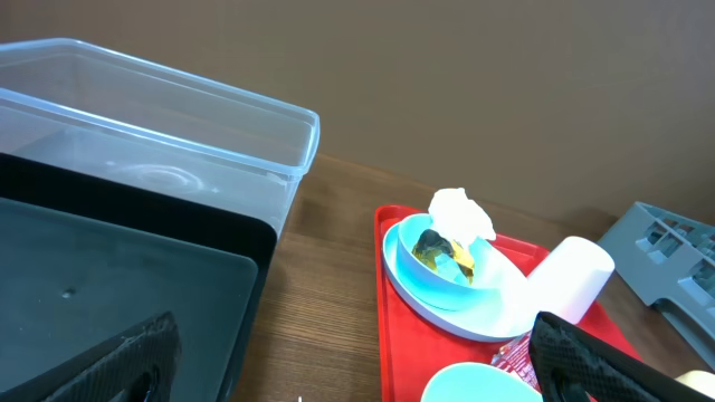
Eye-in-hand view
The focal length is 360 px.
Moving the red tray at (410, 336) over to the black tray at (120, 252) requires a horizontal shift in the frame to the left.
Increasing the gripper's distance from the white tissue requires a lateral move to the left.
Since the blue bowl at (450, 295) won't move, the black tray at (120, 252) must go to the right in the image to meet it.
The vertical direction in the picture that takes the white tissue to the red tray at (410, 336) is down.
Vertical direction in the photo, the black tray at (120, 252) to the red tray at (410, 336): down.
